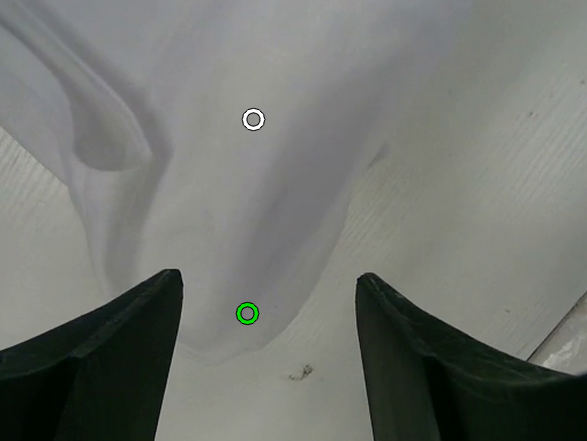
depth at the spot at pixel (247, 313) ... 28cm
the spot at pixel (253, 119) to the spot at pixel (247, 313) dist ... 12cm
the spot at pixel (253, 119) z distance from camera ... 25cm
